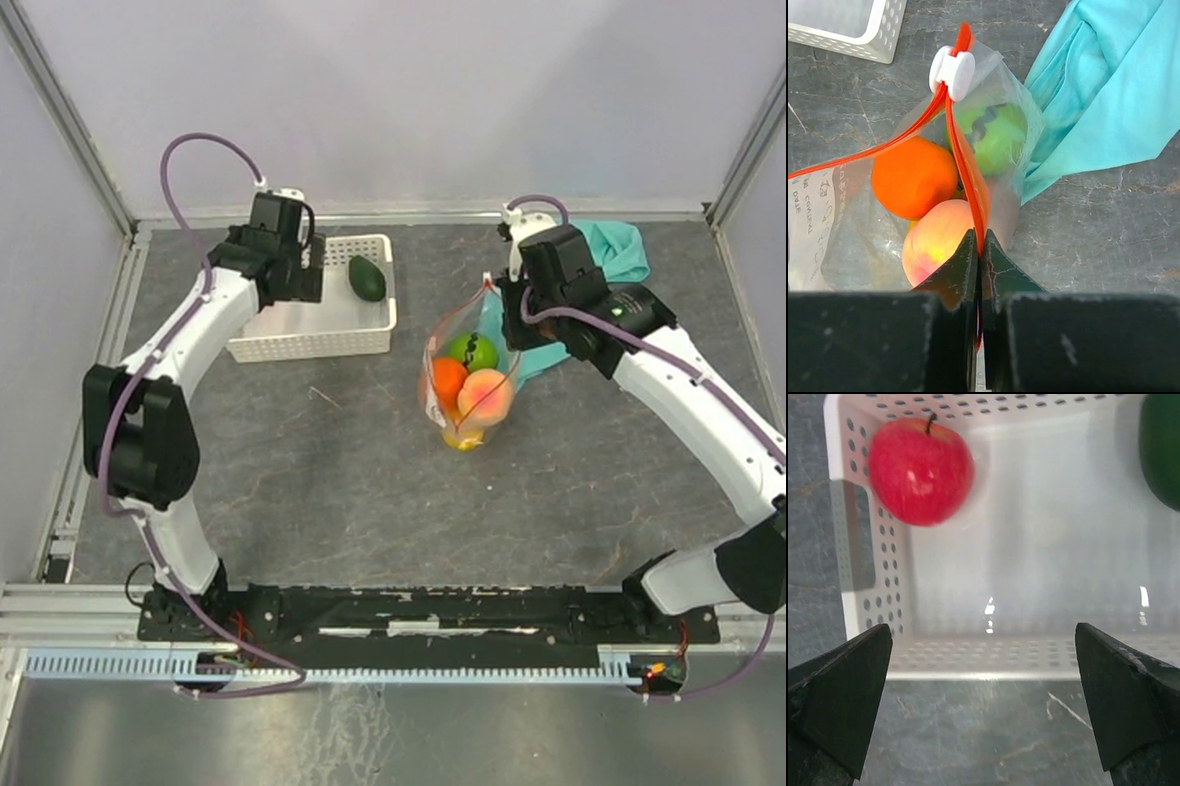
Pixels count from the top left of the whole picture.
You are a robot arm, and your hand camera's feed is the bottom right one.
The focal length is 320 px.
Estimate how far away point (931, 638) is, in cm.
30.2
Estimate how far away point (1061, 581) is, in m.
0.28
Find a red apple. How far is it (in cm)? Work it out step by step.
Position in the image: (920, 471)
Opposite edges: (916, 417), (927, 526)
Apparent size = √((927 - 916)² + (526 - 417)²) = 110 px
Real size ≈ 8.2 cm
Depth = focal length · real size / apparent size = 320 · 8.2 / 110 = 23.9 cm
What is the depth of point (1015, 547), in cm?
28.4
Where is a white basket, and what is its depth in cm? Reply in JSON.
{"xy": [875, 598], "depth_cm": 25.3}
